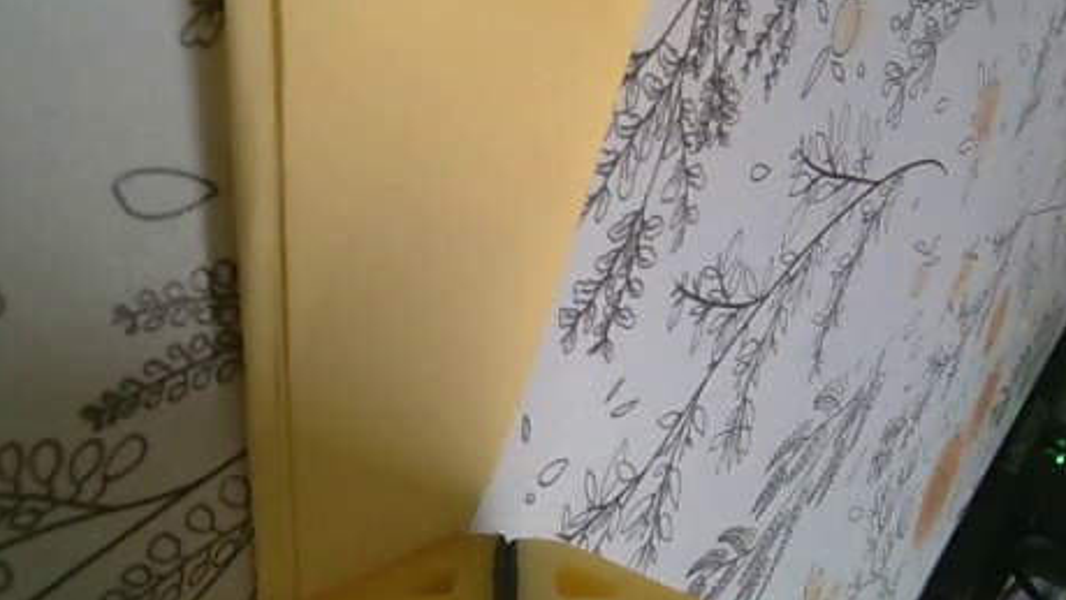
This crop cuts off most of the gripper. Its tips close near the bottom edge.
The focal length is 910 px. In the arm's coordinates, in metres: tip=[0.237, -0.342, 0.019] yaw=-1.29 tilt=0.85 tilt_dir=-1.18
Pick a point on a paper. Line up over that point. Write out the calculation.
Paper: at (432, 163)
Where the gripper would land: (476, 568)
Gap right in the picture ≈ -0.007 m
Gap up in the picture ≈ 0.046 m
Picture right, in the arm's axes = (cos(yaw), sin(yaw)) = (cos(-1.29), sin(-1.29)) = (0.277, -0.961)
Picture up, in the arm's axes = (-sin(yaw), cos(yaw)) = (0.961, 0.277)
Move = gap right · picture right + gap up · picture up = -0.007 · (0.277, -0.961) + 0.046 · (0.961, 0.277) = (0.042, 0.019) m
New position = tip + move = (0.237, -0.342) + (0.042, 0.019) = (0.279, -0.323) m
Length of the move = √(0.042² + 0.019²) = 0.046 m
Lined up to begin with (within 0.02 m)? 0.046 ≥ 0.02, so no
